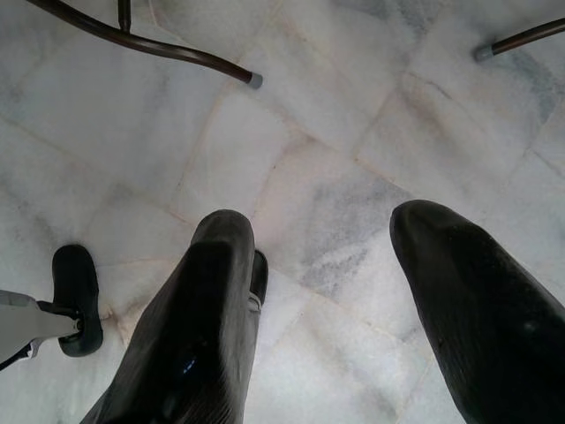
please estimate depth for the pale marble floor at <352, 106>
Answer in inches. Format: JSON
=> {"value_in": 27}
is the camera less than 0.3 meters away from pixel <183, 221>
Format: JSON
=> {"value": false}
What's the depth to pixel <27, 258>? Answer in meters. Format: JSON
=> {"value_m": 0.65}
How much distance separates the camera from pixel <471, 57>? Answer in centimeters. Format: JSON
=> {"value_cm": 70}
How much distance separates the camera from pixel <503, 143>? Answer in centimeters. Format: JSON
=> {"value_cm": 69}
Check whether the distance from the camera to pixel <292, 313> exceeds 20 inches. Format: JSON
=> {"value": true}
